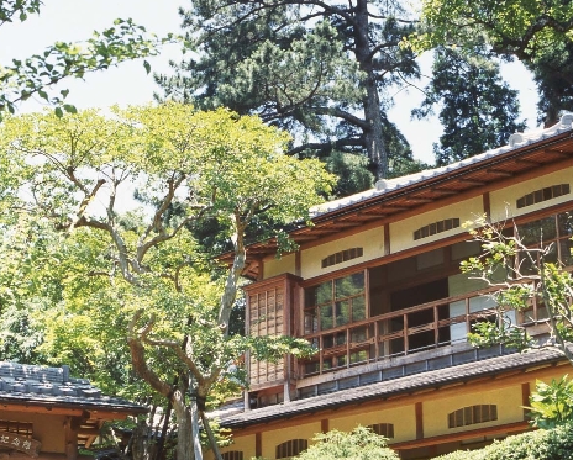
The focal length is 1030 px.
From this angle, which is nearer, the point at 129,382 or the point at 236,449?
the point at 129,382

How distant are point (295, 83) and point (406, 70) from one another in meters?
4.44

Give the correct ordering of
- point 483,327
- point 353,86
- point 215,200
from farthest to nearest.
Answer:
point 353,86
point 215,200
point 483,327

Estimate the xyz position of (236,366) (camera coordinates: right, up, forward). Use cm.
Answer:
(-83, -228, 1712)

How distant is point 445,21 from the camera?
1120cm

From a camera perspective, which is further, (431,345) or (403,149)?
(403,149)

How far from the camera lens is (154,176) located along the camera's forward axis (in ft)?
57.2

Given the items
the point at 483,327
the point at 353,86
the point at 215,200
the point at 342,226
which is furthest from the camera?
the point at 353,86

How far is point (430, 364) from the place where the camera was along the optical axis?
19.1m

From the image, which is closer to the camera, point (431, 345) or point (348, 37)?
point (431, 345)

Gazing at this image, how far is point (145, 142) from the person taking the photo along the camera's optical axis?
16.9m

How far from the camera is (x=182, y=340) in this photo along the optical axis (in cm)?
1600

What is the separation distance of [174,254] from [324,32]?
1493cm

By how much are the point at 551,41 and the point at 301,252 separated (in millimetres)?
11833

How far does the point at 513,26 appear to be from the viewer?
10950 mm

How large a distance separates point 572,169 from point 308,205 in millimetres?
4676

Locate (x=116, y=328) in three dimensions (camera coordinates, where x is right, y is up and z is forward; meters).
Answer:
(-2.53, -1.49, 15.60)

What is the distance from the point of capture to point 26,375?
59.3ft

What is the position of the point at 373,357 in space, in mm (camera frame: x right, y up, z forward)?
(1738, -2536, 20396)

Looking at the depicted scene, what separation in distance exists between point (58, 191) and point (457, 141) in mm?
17418

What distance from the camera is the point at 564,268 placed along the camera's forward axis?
57.4 feet

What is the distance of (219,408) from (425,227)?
20.3 feet

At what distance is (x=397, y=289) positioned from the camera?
74.9ft
